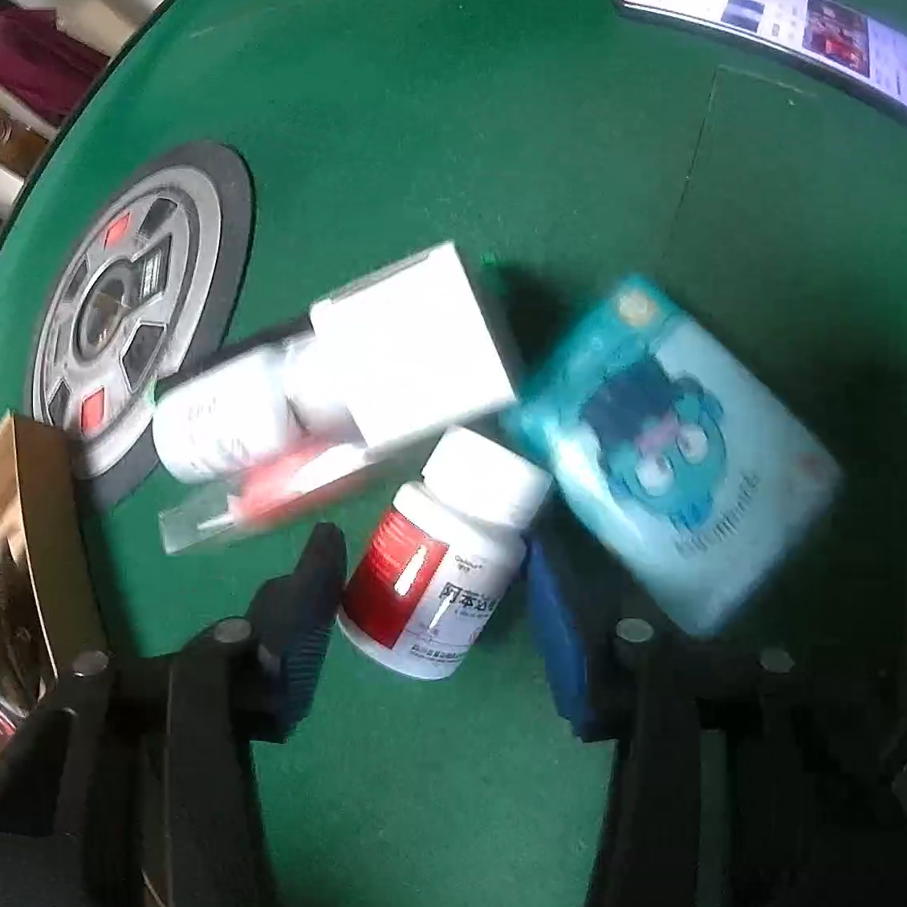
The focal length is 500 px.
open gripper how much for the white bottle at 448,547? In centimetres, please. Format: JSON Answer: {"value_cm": 3.1}
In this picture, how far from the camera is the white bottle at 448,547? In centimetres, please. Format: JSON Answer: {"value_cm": 9.7}
